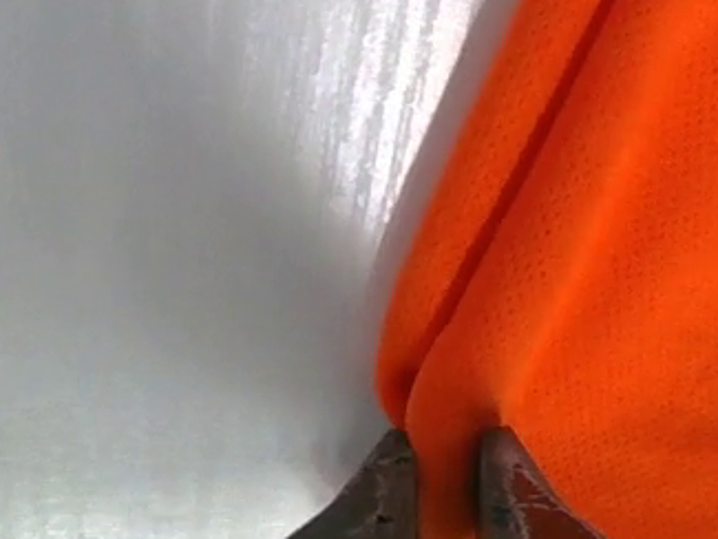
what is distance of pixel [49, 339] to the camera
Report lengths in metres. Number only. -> 0.127
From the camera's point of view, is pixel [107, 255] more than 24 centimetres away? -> no
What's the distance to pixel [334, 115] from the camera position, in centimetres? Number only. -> 12.3
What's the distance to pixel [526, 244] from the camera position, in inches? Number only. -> 5.1
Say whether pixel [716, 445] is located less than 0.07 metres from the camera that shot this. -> no
